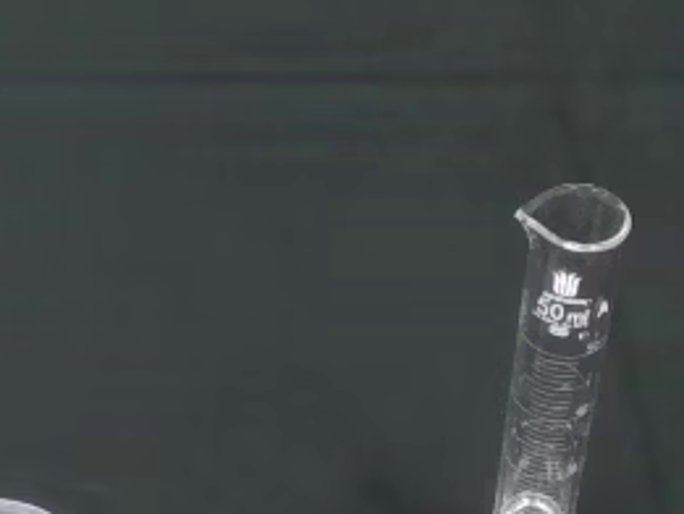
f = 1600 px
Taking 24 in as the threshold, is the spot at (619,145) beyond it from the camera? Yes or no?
yes

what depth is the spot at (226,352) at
around 0.660 m

